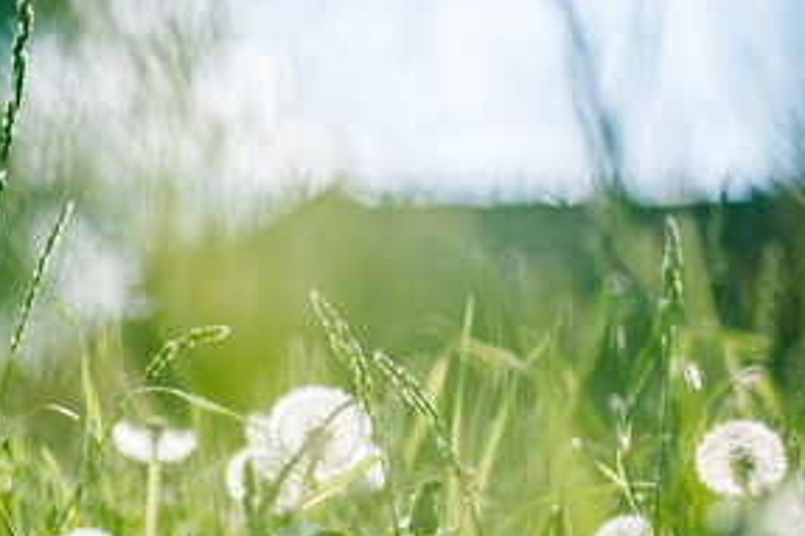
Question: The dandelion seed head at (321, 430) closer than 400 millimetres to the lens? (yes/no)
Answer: No.

